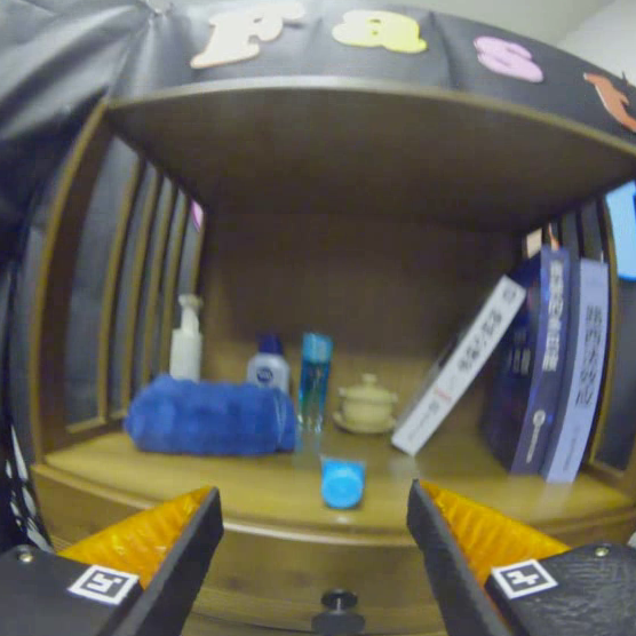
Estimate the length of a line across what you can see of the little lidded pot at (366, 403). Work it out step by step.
Real size: about 7.3 cm
Edge pixels: (338, 400), (395, 408)
Apparent size = sqrt((395 - 338)^2 + (408 - 400)^2) = 58 px
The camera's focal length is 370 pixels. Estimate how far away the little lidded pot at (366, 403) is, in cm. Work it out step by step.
Distance = focal length * real size / apparent size = 370 * 7.3 / 58 = 46.6 cm
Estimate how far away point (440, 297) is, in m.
0.56
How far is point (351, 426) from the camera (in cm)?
46.2
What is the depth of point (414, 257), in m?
0.56
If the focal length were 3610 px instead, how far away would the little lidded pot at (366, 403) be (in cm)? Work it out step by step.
Distance = focal length * real size / apparent size = 3610 * 7.3 / 58 = 454.4 cm
